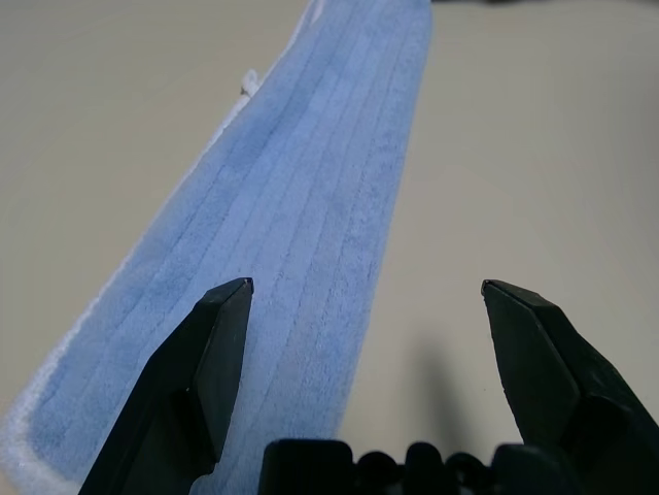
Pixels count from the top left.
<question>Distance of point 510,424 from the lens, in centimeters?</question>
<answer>14.6 cm</answer>
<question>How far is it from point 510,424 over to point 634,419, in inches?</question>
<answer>3.4 in</answer>
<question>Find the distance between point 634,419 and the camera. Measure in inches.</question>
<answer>2.7 in</answer>
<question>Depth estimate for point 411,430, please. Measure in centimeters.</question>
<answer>14.7 cm</answer>
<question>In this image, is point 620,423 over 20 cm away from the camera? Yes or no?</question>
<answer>no</answer>
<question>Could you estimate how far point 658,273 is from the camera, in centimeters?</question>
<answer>18.1 cm</answer>
